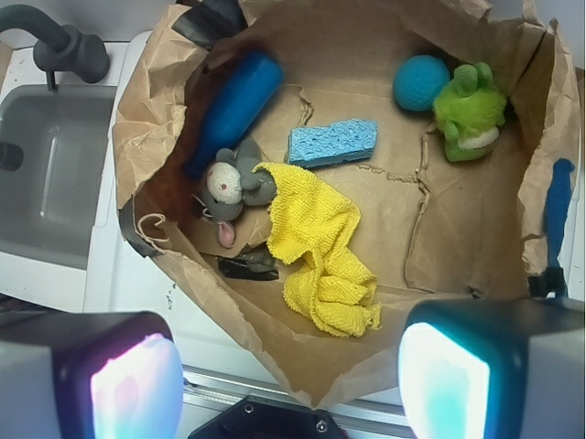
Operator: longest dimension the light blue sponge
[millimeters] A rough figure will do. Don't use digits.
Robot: sixty-five millimetres
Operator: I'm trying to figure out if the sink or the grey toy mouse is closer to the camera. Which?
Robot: the grey toy mouse
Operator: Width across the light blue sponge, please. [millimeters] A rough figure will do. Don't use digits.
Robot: thirty millimetres
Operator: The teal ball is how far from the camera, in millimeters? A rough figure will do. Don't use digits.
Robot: two hundred eight millimetres
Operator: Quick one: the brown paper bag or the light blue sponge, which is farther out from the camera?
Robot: the light blue sponge
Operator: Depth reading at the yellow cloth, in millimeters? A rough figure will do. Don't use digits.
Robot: two hundred seventeen millimetres
